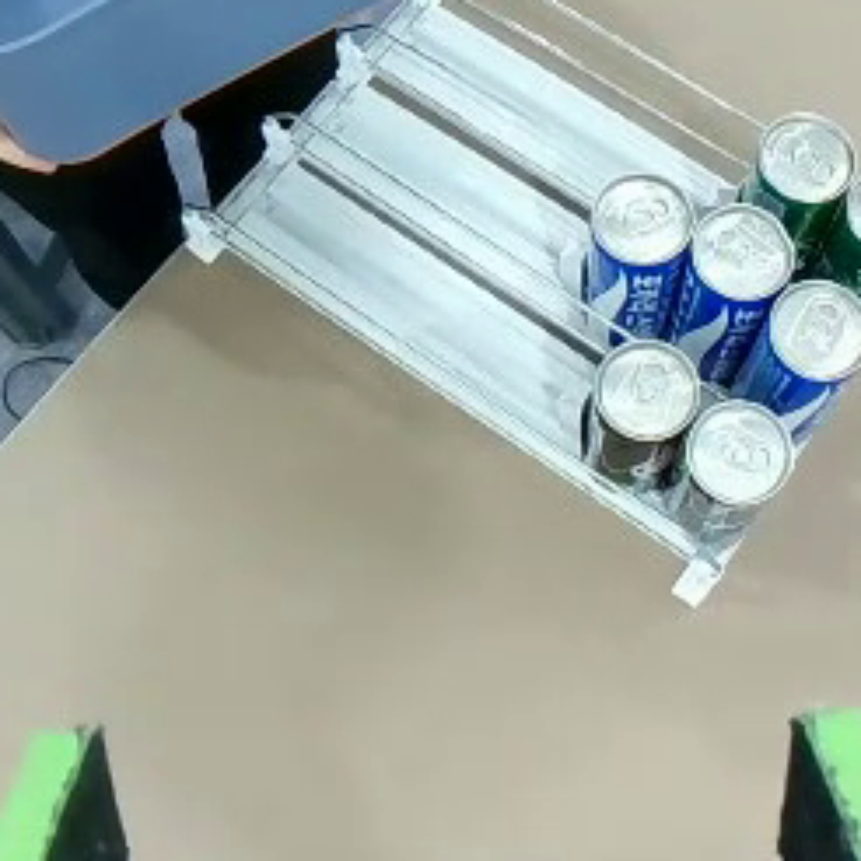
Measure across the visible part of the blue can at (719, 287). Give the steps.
True size ~ 4.6 cm
Opposite edges: (689, 271), (769, 314)
Size in the image = sqrt((769 - 689)**2 + (314 - 271)**2) = 91 px
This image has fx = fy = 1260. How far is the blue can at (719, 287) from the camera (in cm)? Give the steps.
Depth = focal length * true size / size in the image = 1260 * 4.6 / 91 = 63.7 cm
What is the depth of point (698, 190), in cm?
76.7
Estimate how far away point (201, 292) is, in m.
0.766
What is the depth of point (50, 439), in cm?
74.0
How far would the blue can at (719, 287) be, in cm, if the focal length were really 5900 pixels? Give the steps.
Depth = focal length * true size / size in the image = 5900 * 4.6 / 91 = 298.2 cm
